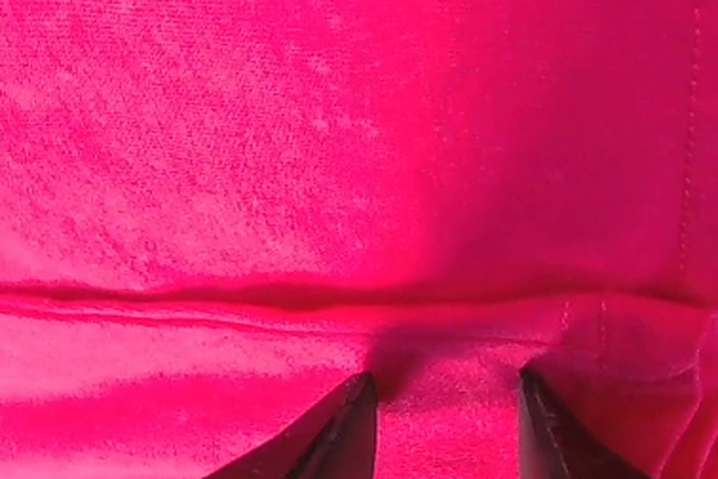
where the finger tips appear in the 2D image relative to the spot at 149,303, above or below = below
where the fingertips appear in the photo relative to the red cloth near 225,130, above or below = below
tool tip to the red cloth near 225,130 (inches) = 2.6
